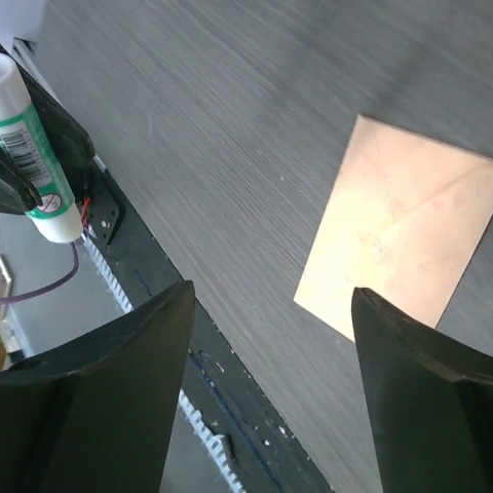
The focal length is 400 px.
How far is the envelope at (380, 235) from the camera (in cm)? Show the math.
Physical size ~ 11.1 cm
Edge pixels: (324, 215), (466, 265)
Apparent size = sqrt((466 - 324)**2 + (265 - 215)**2) = 151 px
Depth = focal length * physical size / apparent size = 400 * 11.1 / 151 = 29.4 cm
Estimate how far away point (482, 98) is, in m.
0.241
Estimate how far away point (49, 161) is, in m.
0.139
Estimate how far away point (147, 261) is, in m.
0.483
